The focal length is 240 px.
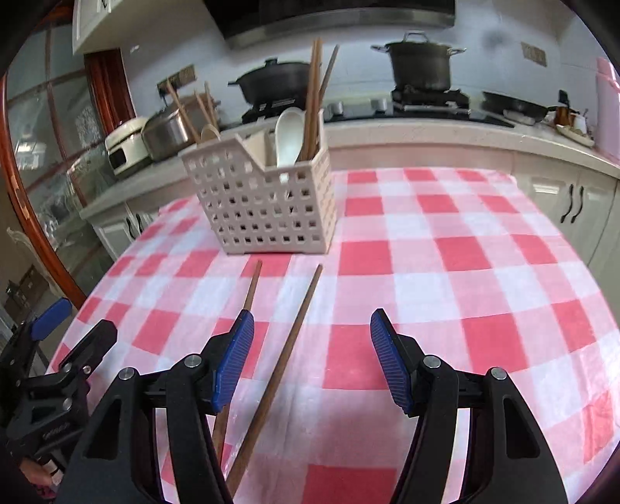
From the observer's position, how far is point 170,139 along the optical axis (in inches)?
26.12

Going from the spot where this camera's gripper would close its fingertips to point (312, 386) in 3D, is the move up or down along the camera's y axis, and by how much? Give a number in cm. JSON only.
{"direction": "down", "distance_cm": 5.7}

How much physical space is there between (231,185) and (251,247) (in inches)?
3.29

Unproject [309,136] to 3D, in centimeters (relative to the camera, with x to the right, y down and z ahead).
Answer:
(-0.2, -12.7, 23.1)

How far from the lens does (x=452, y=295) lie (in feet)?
0.62

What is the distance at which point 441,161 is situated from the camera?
1.340ft

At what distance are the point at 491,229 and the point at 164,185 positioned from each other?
0.71 m

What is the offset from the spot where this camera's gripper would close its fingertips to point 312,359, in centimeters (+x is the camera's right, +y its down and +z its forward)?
(0.0, 4.3, 4.4)

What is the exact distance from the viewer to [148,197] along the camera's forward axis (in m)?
0.59

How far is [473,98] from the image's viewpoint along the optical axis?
2.257ft

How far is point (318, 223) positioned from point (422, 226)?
13.8cm

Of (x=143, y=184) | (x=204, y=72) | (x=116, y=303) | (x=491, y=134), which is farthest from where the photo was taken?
(x=204, y=72)

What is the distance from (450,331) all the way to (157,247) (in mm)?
459

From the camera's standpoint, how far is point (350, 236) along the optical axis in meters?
0.29

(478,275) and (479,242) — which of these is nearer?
(478,275)

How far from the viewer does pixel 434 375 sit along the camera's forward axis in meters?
0.07

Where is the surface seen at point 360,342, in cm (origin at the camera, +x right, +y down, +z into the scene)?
(3.8, 6.8, 17.7)

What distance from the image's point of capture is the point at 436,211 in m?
0.30

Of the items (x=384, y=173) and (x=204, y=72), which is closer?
(x=384, y=173)

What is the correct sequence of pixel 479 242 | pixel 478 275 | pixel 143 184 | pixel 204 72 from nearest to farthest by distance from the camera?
1. pixel 478 275
2. pixel 479 242
3. pixel 143 184
4. pixel 204 72

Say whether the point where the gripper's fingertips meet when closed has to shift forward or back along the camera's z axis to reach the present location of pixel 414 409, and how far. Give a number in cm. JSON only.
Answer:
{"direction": "back", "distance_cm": 6.8}

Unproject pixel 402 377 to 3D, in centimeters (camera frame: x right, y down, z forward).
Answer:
(3.2, 4.3, 7.3)

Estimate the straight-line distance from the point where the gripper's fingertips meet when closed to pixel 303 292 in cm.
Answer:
10.2

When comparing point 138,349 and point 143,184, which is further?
point 143,184

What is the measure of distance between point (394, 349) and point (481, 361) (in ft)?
0.38

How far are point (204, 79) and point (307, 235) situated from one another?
109.9 cm

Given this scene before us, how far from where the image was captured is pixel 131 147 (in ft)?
2.36
